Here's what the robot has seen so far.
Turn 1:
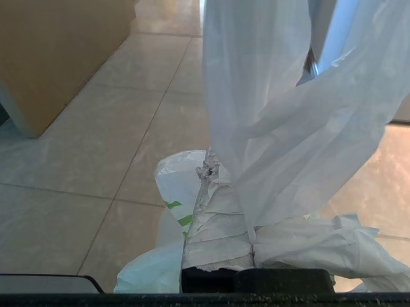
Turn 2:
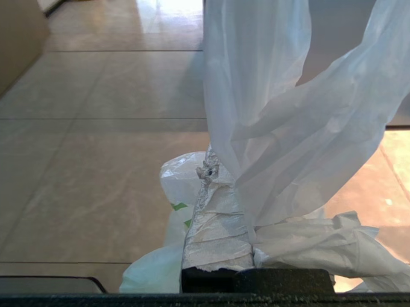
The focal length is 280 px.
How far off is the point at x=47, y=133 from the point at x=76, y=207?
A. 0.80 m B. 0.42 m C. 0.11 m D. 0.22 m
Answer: B
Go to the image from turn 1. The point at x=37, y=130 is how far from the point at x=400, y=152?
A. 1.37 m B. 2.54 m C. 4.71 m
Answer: A
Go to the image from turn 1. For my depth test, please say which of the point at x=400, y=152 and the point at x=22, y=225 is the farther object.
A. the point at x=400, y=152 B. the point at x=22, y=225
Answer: A
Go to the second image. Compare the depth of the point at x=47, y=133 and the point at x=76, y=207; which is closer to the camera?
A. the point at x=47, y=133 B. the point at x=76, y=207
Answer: B
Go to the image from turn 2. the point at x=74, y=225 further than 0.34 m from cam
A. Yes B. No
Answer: A
